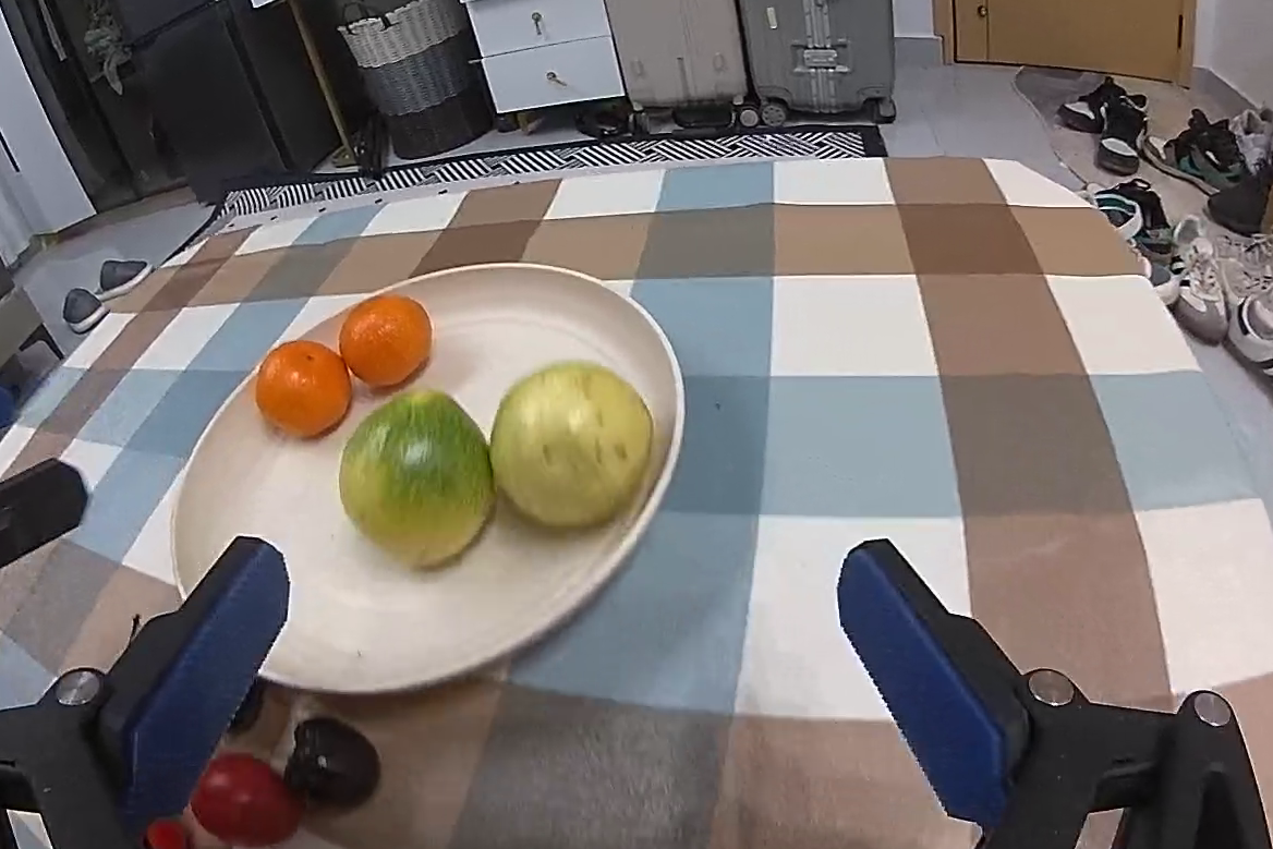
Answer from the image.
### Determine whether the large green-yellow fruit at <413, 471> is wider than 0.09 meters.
no

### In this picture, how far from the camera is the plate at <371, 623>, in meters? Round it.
~0.22 meters

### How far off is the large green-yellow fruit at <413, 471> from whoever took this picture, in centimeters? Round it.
~22 centimeters

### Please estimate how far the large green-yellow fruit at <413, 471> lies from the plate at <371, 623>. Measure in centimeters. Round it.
~6 centimeters

